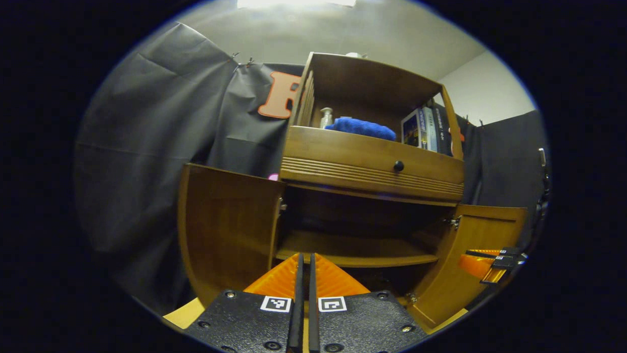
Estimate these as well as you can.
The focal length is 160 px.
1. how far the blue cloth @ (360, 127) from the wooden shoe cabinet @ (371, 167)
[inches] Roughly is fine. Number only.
5
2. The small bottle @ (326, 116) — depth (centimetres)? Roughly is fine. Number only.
61
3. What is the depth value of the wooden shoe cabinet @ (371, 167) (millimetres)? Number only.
355
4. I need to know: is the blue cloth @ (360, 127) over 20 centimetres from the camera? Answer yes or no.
yes
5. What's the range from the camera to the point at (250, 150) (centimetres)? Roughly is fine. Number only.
69
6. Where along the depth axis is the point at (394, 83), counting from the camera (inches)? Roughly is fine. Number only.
21
